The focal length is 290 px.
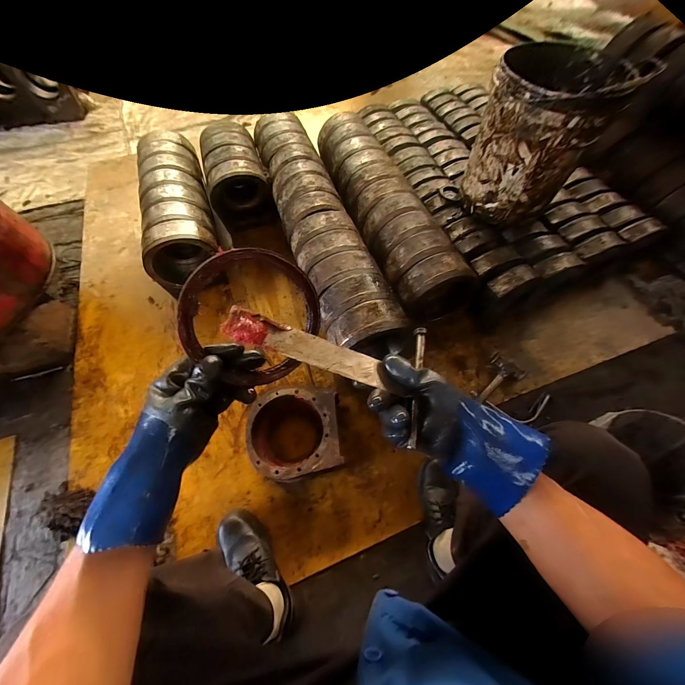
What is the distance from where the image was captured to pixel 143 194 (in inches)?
37.52

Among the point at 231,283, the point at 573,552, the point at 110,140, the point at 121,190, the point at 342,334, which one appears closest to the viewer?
the point at 573,552

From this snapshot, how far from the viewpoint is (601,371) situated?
2.650ft

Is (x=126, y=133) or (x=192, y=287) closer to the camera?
(x=192, y=287)

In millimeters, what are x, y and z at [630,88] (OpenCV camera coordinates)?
(525, -464, 534)

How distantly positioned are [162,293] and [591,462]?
3.942ft

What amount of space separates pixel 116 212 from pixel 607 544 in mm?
1668

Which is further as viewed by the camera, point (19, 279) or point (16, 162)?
point (16, 162)

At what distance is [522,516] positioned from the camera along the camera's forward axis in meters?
0.293

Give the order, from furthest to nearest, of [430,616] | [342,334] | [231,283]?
[231,283] > [342,334] > [430,616]

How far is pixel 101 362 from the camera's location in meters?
0.902

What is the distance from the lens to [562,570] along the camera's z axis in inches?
10.71

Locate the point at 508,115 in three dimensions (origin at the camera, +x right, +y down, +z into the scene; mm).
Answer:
(384, -526, 676)

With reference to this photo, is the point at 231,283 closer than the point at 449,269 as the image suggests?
No

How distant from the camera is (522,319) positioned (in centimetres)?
93.5

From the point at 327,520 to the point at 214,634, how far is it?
0.378 m

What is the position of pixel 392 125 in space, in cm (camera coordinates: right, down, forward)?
(19.8, -86.4, 116.5)

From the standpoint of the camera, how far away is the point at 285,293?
1.026m

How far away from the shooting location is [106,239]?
1.148 meters

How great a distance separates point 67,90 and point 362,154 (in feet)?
5.555

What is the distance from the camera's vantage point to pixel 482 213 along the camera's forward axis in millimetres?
875

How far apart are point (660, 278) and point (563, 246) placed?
41.3 cm

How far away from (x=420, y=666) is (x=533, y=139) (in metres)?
0.960
